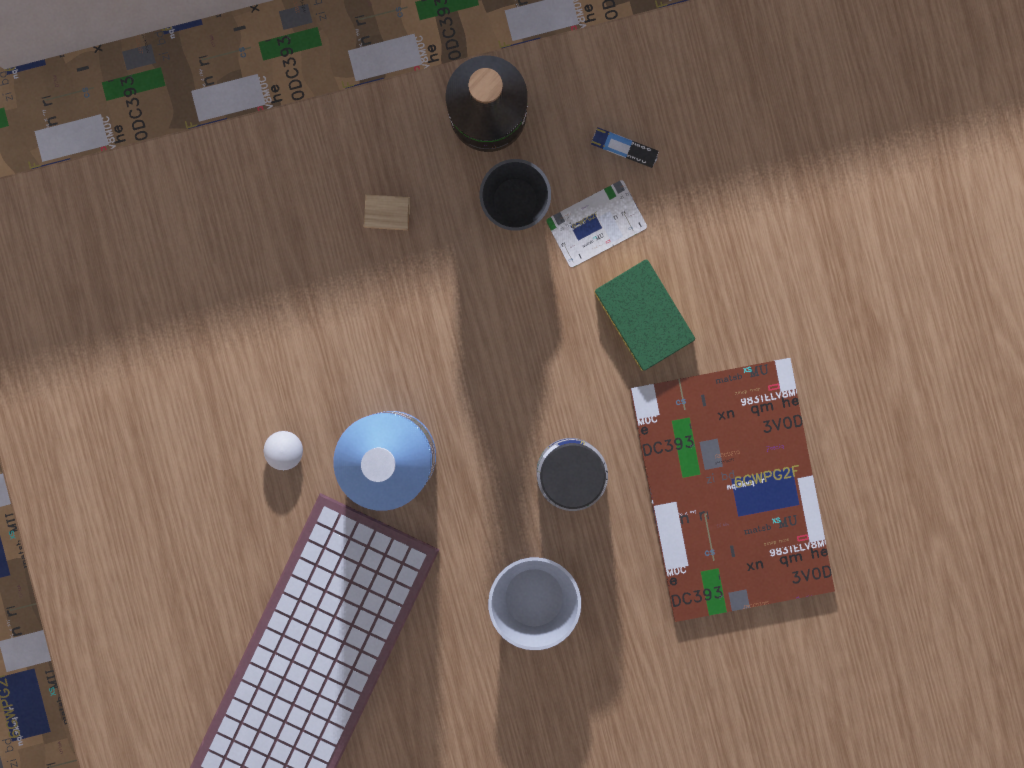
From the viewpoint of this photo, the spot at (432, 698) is 303 centimetres away.
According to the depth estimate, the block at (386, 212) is 301 centimetres from the camera.
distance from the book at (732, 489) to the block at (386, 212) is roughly 43 centimetres
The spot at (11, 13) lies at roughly 342 centimetres from the camera.
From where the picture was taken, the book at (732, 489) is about 301 centimetres away.
